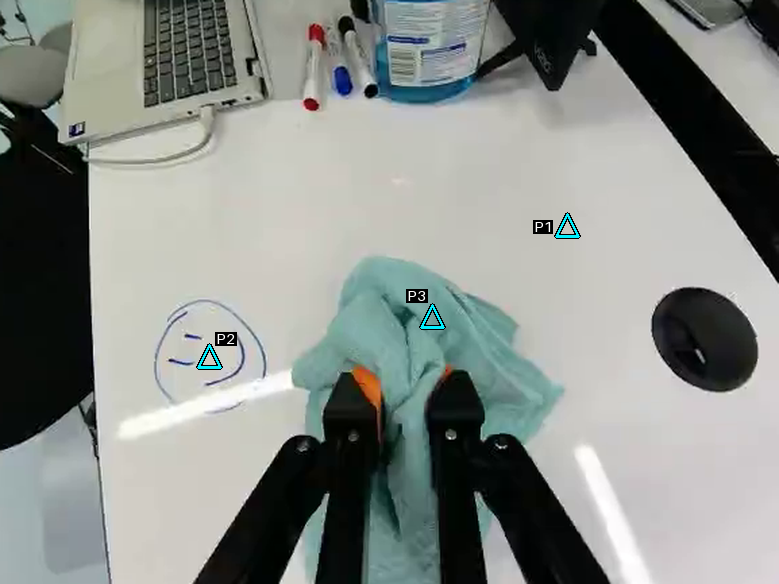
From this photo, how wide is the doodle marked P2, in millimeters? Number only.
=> 81
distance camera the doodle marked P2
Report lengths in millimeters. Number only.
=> 267
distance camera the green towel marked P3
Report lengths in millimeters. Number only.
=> 156
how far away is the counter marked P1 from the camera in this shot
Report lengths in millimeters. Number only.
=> 303
